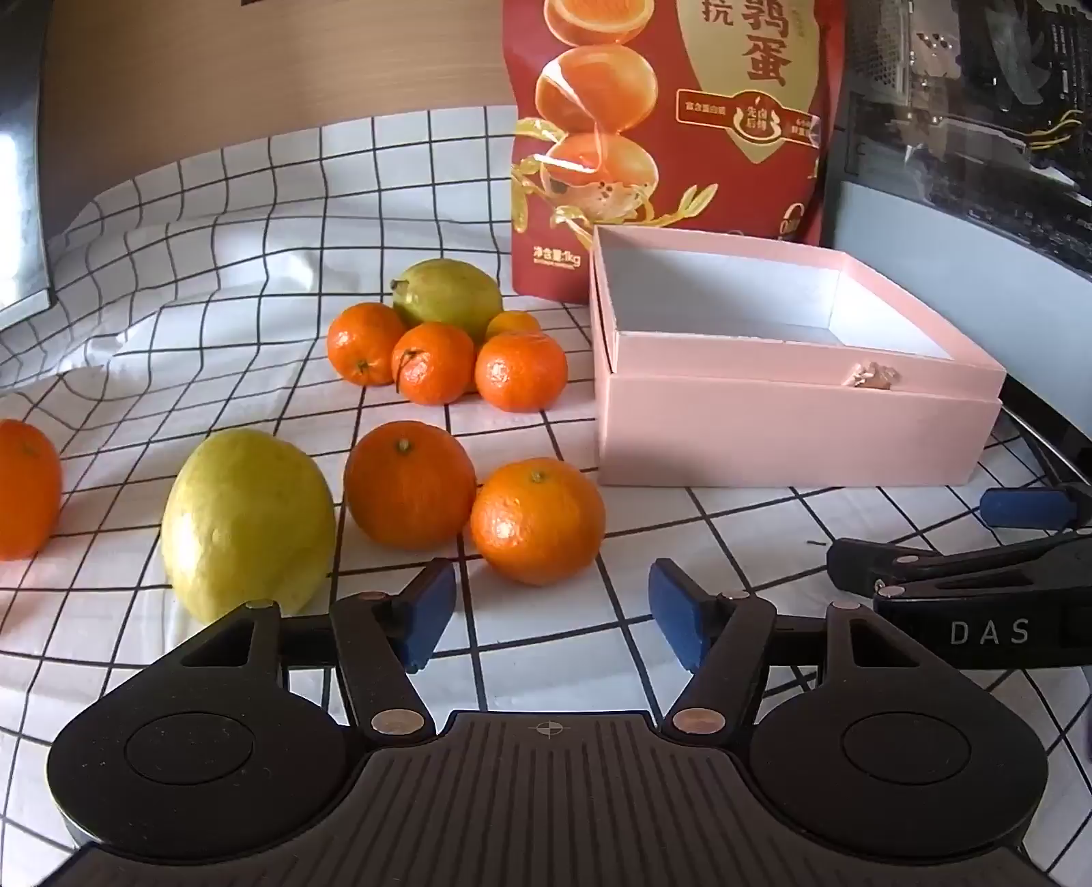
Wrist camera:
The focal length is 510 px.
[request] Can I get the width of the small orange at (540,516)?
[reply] Approximately 4.2 cm.
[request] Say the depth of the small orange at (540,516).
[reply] Approximately 15.2 cm.
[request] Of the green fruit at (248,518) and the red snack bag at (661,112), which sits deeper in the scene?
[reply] The red snack bag.
